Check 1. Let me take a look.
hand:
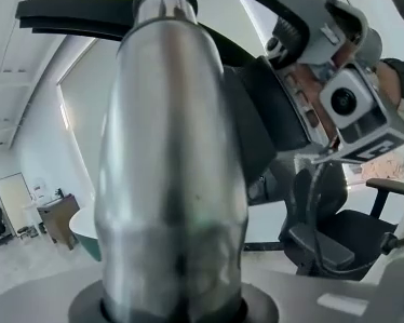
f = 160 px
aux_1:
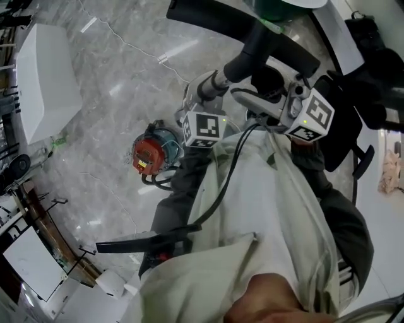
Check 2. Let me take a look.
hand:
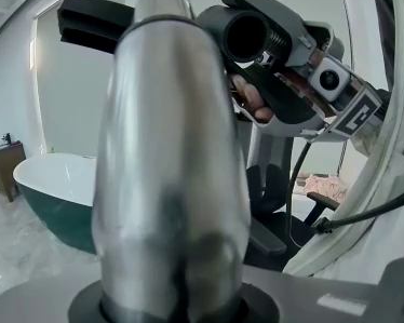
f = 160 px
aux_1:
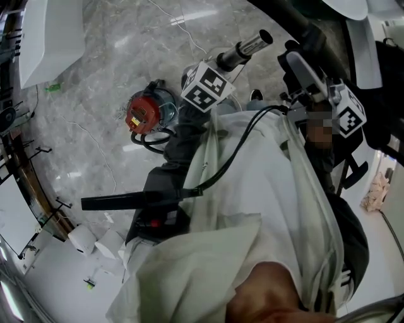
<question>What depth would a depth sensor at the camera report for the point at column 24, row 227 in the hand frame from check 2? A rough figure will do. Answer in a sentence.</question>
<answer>The distance from the camera to the point at column 24, row 227 in the hand frame from check 2 comes out to 1.0m.</answer>
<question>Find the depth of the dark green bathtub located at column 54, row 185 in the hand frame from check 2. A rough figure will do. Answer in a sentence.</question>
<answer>From where the picture was taken, the dark green bathtub located at column 54, row 185 in the hand frame from check 2 is about 0.9m away.</answer>
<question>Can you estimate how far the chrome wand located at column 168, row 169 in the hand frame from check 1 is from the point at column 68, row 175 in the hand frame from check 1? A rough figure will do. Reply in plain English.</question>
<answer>Straight-line distance, the point at column 68, row 175 in the hand frame from check 1 to the chrome wand located at column 168, row 169 in the hand frame from check 1: 2.9m.</answer>
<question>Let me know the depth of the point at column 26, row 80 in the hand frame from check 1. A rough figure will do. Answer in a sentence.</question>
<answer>In camera coordinates, the point at column 26, row 80 in the hand frame from check 1 has a depth of 1.5m.</answer>
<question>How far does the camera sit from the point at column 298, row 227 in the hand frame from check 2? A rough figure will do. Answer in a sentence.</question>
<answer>The point at column 298, row 227 in the hand frame from check 2 is at a depth of 0.9m.</answer>
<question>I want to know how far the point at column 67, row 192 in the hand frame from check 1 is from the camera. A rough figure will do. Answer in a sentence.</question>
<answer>In camera coordinates, the point at column 67, row 192 in the hand frame from check 1 has a depth of 2.2m.</answer>
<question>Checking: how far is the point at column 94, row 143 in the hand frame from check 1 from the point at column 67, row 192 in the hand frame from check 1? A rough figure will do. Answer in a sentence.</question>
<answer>distance from the point at column 94, row 143 in the hand frame from check 1 to the point at column 67, row 192 in the hand frame from check 1 is roughly 1.3m</answer>
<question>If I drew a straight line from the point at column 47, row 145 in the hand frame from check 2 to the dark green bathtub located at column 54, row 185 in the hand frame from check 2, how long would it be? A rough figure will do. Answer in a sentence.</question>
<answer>The distance separating the point at column 47, row 145 in the hand frame from check 2 and the dark green bathtub located at column 54, row 185 in the hand frame from check 2 is roughly 1.4m.</answer>
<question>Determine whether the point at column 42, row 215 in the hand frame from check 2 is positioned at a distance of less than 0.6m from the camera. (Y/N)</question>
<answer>N</answer>
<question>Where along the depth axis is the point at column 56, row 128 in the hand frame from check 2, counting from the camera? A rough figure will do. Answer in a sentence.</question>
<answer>From the lens, the point at column 56, row 128 in the hand frame from check 2 is about 1.6m away.</answer>
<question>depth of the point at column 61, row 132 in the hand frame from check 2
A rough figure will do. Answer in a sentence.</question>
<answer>Along the camera's viewing axis, the point at column 61, row 132 in the hand frame from check 2 is 1.6m out.</answer>
